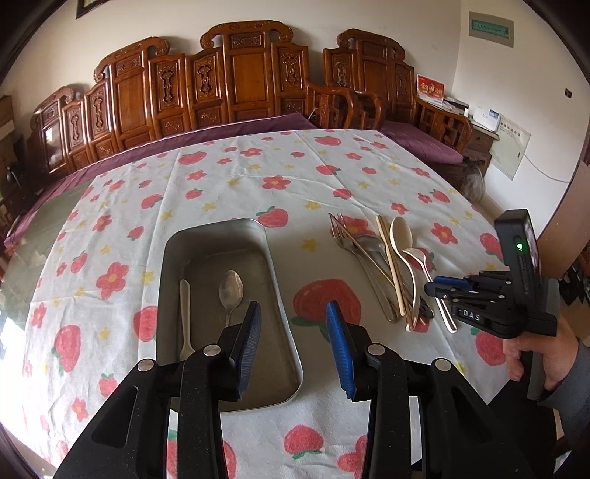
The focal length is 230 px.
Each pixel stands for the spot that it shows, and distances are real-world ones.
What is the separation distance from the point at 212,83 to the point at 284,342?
51.62 inches

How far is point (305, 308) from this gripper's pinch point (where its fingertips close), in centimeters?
12.6

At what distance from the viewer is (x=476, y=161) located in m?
1.196

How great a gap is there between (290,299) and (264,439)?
0.160 m

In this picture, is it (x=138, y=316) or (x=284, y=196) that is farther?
(x=284, y=196)

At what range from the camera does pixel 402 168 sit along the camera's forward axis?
510mm

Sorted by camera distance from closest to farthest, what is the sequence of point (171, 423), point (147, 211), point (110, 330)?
point (171, 423), point (110, 330), point (147, 211)

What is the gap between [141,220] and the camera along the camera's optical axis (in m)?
0.351

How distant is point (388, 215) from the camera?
0.371 meters

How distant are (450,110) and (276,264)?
1.752m

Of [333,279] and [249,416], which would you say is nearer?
[249,416]

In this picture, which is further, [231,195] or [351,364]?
[231,195]

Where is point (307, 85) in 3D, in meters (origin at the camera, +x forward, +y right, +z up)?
(1.033, 0.073, 0.933)

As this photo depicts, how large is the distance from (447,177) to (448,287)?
3.691ft

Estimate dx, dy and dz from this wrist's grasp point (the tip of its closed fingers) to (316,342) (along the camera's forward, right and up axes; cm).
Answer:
(9.3, 2.3, -6.2)

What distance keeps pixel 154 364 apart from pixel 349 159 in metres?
0.555

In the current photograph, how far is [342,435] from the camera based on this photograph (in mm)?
156

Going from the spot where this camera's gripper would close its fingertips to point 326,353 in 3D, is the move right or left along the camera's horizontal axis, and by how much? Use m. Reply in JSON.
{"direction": "right", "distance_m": 0.033}

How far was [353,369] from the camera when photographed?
0.069 m

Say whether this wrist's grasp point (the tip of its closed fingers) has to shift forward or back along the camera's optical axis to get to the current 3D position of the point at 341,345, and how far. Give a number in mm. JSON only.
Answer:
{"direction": "back", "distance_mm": 47}

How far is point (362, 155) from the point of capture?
21.19 inches

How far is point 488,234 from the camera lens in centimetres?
35.5

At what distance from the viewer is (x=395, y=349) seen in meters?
0.216

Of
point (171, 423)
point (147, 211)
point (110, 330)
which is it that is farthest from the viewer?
point (147, 211)

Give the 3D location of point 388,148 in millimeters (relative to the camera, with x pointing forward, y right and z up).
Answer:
(599, 286, 311)

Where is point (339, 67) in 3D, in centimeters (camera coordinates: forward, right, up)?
(103.1, 27.5, 111.6)

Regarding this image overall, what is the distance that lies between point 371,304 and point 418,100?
1633mm
